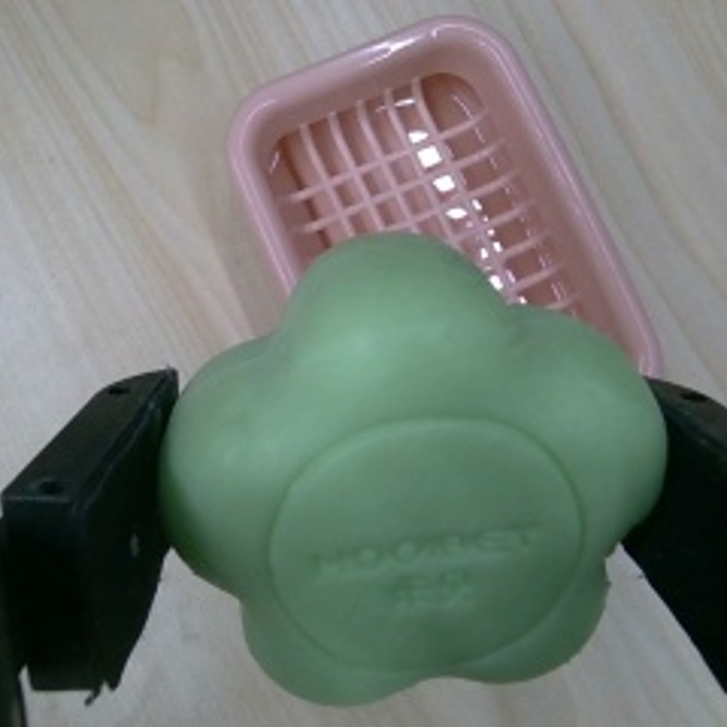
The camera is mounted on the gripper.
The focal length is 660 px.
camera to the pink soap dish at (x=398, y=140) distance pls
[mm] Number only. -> 191
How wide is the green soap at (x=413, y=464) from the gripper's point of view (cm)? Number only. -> 5.6
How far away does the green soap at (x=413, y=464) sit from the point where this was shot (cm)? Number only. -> 6.7
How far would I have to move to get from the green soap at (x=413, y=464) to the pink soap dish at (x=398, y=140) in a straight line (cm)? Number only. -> 14.5
